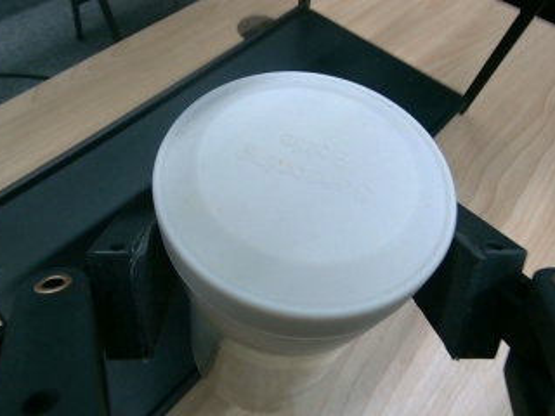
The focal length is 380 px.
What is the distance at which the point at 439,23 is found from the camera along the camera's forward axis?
470 mm

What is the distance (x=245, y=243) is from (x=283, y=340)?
0.021 metres

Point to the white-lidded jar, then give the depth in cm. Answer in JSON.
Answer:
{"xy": [306, 203], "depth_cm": 7.7}

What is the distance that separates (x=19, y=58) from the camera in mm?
1541

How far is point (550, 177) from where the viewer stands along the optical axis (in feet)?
1.145

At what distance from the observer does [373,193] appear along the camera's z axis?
0.264ft

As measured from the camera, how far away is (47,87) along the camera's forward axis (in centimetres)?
38.4

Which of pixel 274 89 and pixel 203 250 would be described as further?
pixel 274 89

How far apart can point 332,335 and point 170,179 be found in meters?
0.045

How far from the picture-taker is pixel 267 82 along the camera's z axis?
0.096 m

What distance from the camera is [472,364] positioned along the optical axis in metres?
0.252

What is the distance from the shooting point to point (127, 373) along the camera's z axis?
0.231 m

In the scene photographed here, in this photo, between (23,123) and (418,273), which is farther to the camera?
(23,123)

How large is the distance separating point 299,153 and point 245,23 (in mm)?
433

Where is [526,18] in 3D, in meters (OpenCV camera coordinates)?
(0.190, -0.146, 0.296)

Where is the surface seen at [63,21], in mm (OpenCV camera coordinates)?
(-1005, -876, 1693)
